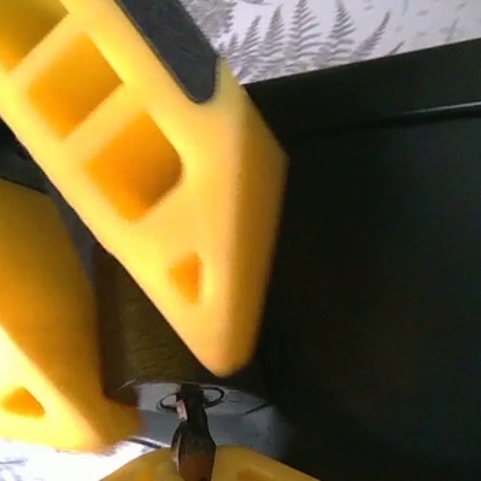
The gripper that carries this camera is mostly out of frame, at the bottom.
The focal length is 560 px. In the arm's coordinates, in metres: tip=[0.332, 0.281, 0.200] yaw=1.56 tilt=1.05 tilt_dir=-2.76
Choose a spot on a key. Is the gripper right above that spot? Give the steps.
Key: pixel (190, 443)
Going straight down, the gripper lands at: (198, 475)
Error right in the image ≈ 0.005 m
Error up in the image ≈ 0.003 m
Image right, in the arm's axes = (cos(yaw), sin(yaw)) = (cos(1.56), sin(1.56)) = (0.011, 1.000)
Image up, in the arm's axes = (-sin(yaw), cos(yaw)) = (-1.000, 0.011)
Move = error right · image right + error up · image up = 0.005 · (0.011, 1.000) + 0.003 · (-1.000, 0.011) = (-0.003, 0.005) m
New position = tip + move = (0.332, 0.281) + (-0.003, 0.005) = (0.329, 0.286) m
Distance to move = √((-0.003)² + 0.005²) = 0.006 m
Lined up (within 0.02 m)? 0.006 < 0.02, so yes
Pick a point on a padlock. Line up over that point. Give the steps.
Padlock: pixel (138, 336)
Going straight down, the gripper lands at: (198, 475)
Error right in the image ≈ 0.004 m
Error up in the image ≈ 0.017 m
Image right, in the arm's axes = (cos(yaw), sin(yaw)) = (cos(1.56), sin(1.56)) = (0.011, 1.000)
Image up, in the arm's axes = (-sin(yaw), cos(yaw)) = (-1.000, 0.011)
Move = error right · image right + error up · image up = 0.004 · (0.011, 1.000) + 0.017 · (-1.000, 0.011) = (-0.017, 0.004) m
New position = tip + move = (0.332, 0.281) + (-0.017, 0.004) = (0.315, 0.285) m
Distance to move = √((-0.017)² + 0.004²) = 0.017 m
Lined up before the move (within 0.02 m)? 0.017 < 0.02, so yes
